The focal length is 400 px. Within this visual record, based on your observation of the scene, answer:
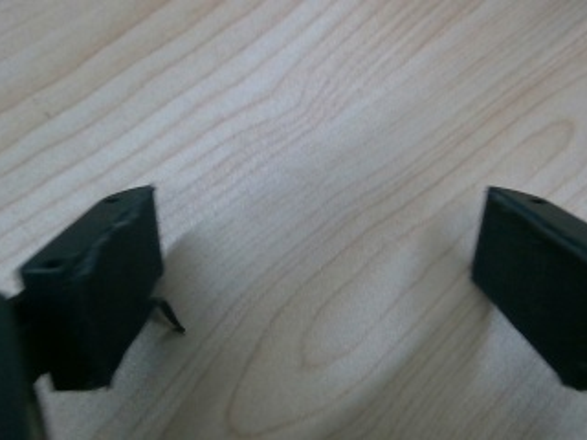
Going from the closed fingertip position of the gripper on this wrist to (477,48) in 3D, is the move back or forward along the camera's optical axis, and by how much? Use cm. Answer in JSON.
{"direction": "forward", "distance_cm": 1.8}

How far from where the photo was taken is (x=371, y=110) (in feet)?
0.392

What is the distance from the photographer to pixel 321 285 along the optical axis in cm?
10.0

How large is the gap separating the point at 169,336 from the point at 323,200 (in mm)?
52

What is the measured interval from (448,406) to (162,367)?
66mm

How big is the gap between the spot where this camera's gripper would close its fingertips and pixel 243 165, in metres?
0.029

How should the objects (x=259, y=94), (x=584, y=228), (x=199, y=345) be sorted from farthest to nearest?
1. (x=259, y=94)
2. (x=199, y=345)
3. (x=584, y=228)

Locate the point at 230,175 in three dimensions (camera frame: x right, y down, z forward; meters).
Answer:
(-0.018, -0.013, 0.111)

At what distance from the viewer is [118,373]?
0.299 feet

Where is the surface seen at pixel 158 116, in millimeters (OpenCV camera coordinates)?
(-40, -31, 118)

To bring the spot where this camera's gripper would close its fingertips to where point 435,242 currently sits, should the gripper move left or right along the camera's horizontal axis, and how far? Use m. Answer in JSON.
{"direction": "right", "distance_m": 0.028}

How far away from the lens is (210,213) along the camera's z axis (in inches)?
4.19

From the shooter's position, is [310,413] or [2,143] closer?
[310,413]

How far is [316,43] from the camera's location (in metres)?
0.129

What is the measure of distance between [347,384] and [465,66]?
0.336 feet

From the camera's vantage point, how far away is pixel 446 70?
0.126 m

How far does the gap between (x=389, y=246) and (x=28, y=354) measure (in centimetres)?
8.0

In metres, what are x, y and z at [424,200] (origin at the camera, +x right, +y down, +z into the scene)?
(0.036, -0.005, 0.109)

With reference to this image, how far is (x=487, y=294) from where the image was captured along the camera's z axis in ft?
0.316

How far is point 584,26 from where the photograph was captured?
0.441 ft

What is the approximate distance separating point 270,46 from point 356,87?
0.103ft

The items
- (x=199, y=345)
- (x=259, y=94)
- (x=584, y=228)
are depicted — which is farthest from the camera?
(x=259, y=94)

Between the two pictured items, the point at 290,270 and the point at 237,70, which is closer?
the point at 290,270

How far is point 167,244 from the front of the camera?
10.3cm

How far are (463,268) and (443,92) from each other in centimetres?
5.6

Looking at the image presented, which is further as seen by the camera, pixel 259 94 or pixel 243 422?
pixel 259 94

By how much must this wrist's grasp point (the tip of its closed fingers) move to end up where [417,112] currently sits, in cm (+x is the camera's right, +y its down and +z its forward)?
(2.8, -3.4, 0.8)
